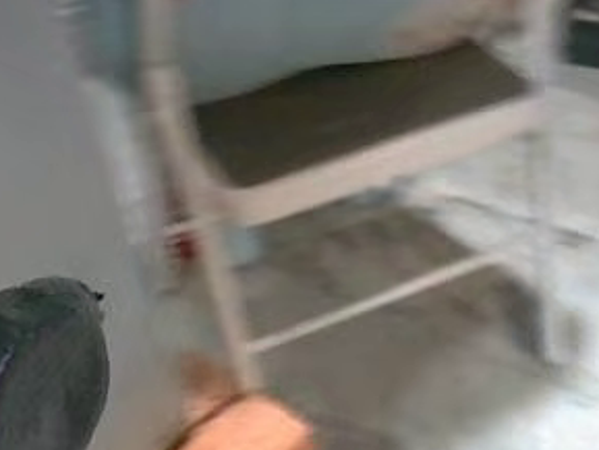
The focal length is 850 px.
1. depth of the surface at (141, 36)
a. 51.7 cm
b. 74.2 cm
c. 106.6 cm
b.
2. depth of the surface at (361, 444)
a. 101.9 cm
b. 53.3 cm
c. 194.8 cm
a.
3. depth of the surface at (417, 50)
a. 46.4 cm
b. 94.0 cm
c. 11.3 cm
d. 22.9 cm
b.
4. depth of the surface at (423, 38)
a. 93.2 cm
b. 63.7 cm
a.
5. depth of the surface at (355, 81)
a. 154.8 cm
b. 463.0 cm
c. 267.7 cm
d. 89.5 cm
d.
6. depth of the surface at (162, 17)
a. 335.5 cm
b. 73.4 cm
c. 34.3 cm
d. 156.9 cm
b.
